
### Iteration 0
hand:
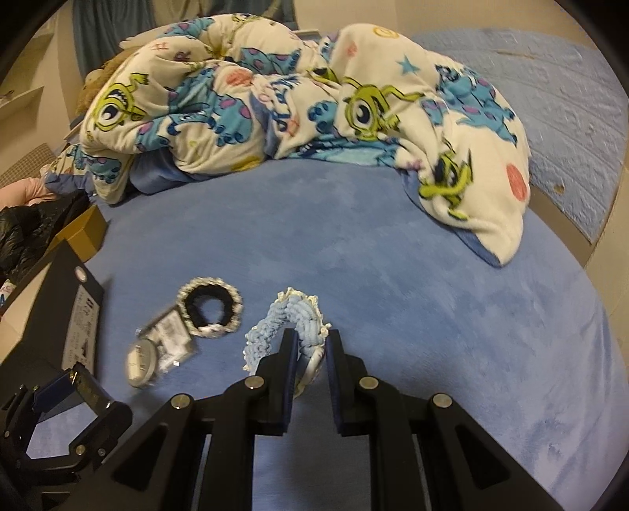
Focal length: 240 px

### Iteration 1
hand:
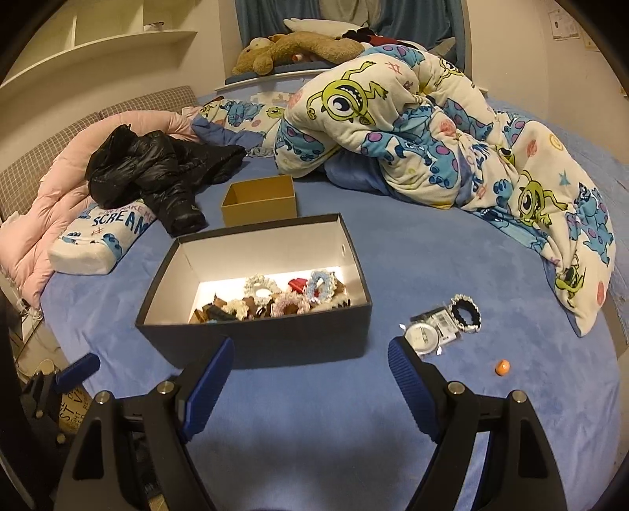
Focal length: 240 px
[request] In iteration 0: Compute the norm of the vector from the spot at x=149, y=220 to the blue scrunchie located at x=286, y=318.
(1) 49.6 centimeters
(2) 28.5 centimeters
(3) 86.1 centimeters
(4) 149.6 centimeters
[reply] 1
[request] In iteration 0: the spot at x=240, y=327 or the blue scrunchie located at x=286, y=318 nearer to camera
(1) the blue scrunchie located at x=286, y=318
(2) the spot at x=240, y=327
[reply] 1
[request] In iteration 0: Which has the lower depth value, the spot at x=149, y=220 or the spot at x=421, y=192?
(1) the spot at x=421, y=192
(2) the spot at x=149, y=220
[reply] 1
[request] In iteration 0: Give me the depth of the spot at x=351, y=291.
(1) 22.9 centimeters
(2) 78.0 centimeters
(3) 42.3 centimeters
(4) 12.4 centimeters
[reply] 1
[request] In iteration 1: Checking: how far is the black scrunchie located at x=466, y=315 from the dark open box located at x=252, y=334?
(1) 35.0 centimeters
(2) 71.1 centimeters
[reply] 1
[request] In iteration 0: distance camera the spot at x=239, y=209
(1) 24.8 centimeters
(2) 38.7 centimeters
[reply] 2
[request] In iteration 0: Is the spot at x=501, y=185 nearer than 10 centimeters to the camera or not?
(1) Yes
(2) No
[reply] 2
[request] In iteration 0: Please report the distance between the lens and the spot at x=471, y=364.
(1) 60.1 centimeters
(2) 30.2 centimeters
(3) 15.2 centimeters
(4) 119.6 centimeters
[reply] 3
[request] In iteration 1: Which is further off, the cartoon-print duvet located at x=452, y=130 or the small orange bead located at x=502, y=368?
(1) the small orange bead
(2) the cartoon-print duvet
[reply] 2
